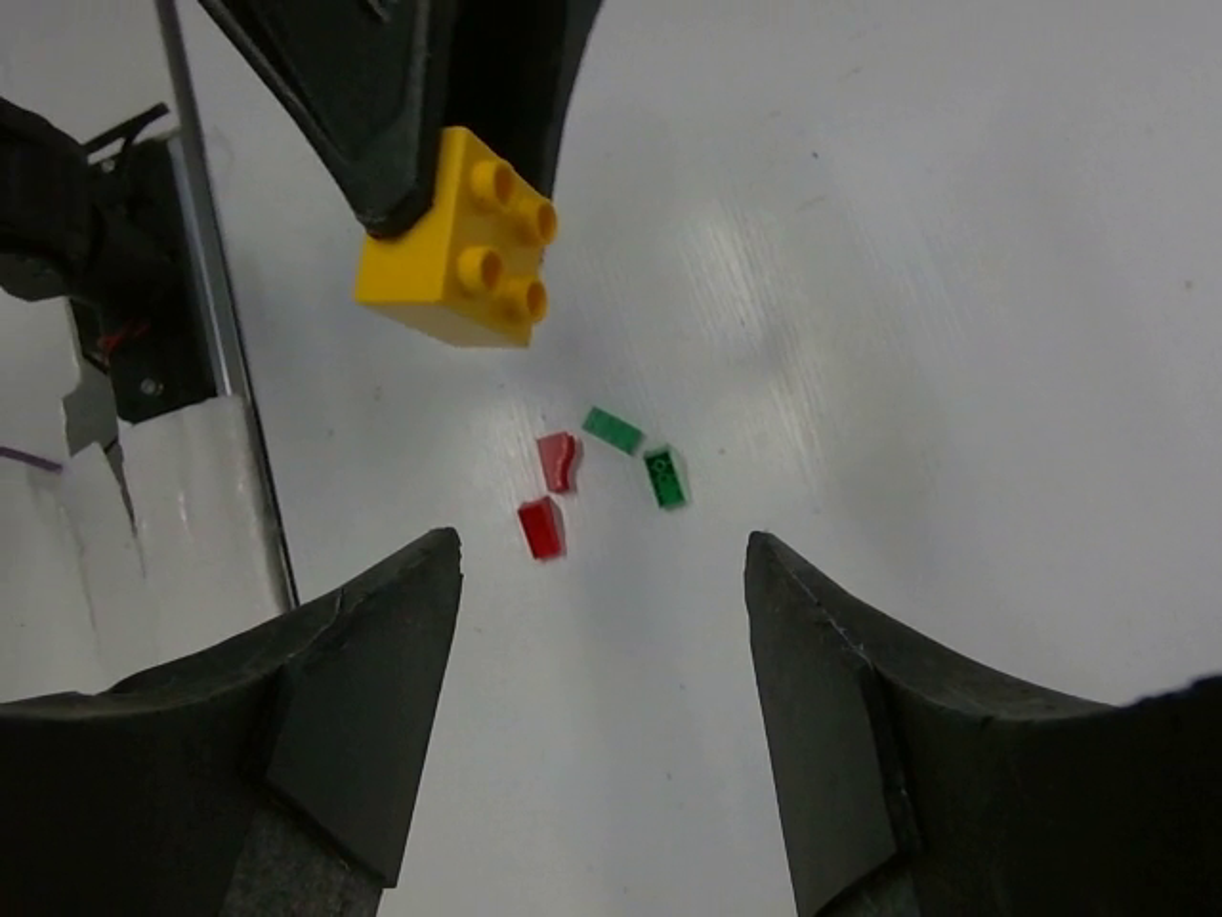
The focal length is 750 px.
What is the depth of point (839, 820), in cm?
8.2
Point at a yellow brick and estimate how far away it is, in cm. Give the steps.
Pixel: (455, 277)
Endpoints: (427, 333), (510, 167)
Apparent size = sqrt((510 - 427)^2 + (333 - 167)^2) = 186 px
True size ≈ 3.4 cm
Distance = focal length * true size / apparent size = 750 * 3.4 / 186 = 13.7 cm
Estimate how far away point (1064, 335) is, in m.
0.413
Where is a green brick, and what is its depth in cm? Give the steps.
Pixel: (600, 425)
Endpoints: (587, 416), (639, 444)
Apparent size = sqrt((639 - 587)^2 + (444 - 416)^2) = 59 px
True size ≈ 3.6 cm
Distance = focal length * true size / apparent size = 750 * 3.6 / 59 = 45.8 cm
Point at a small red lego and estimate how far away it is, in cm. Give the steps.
Pixel: (541, 520)
Endpoints: (534, 502), (555, 557)
Apparent size = sqrt((555 - 534)^2 + (557 - 502)^2) = 59 px
True size ≈ 3.5 cm
Distance = focal length * true size / apparent size = 750 * 3.5 / 59 = 44.5 cm
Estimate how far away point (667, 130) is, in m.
0.474
